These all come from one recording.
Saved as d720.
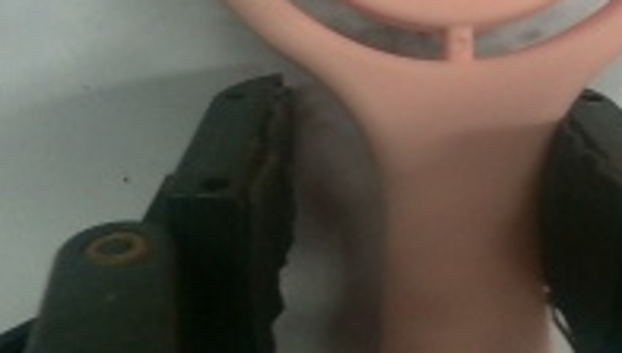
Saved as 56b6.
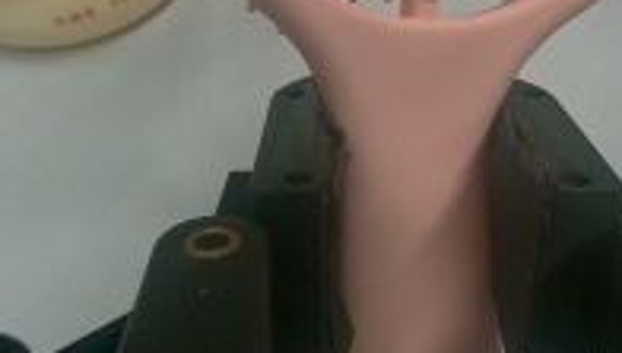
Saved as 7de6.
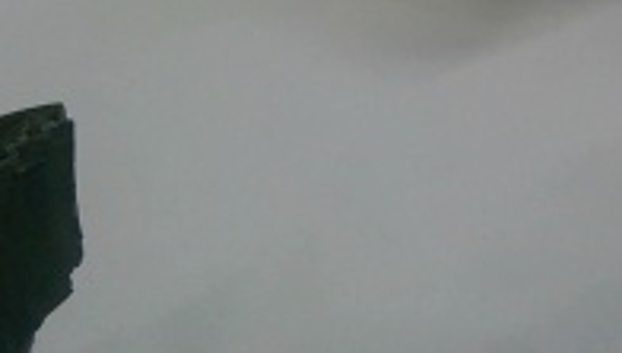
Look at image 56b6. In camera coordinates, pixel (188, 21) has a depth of 22.9cm.
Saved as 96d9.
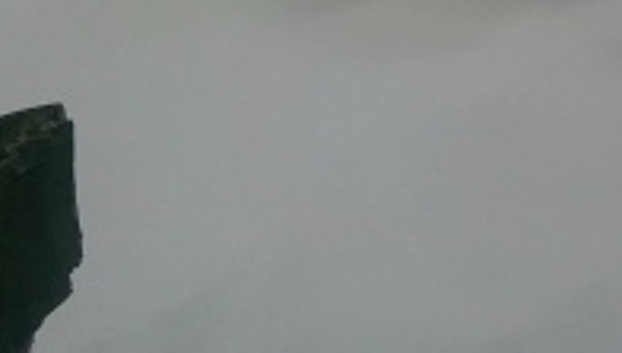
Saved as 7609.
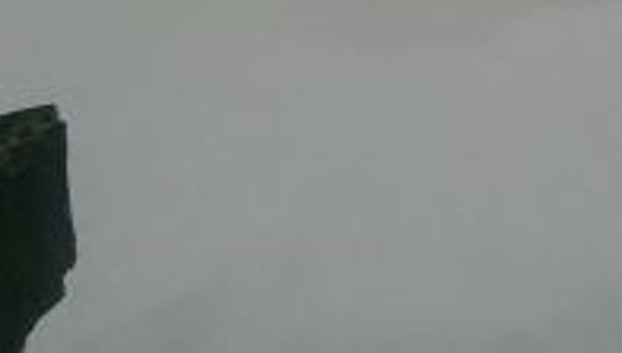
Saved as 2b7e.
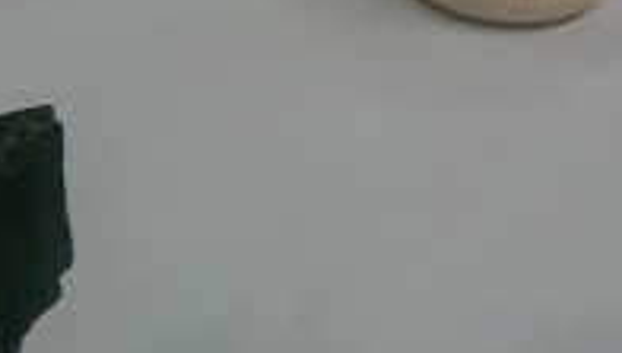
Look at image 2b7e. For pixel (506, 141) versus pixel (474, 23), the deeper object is pixel (474, 23).
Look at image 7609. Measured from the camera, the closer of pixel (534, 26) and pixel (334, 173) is pixel (334, 173).
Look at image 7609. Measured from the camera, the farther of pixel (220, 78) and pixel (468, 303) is pixel (220, 78).
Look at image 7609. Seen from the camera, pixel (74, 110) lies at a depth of 23.4cm.
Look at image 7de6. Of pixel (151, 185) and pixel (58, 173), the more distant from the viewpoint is pixel (151, 185).
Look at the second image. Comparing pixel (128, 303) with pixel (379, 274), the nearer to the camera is pixel (379, 274).
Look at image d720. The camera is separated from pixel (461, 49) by 7.3cm.
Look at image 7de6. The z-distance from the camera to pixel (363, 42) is 26.1cm.
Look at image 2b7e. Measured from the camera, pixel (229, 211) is 22.7cm away.
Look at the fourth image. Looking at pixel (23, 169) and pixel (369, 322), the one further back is pixel (369, 322).
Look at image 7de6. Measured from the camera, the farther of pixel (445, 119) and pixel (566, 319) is pixel (445, 119).
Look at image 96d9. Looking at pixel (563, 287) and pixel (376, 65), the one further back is pixel (376, 65).
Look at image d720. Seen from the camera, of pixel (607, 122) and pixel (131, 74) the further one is pixel (131, 74).
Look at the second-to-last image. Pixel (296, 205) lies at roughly 20.0cm from the camera.
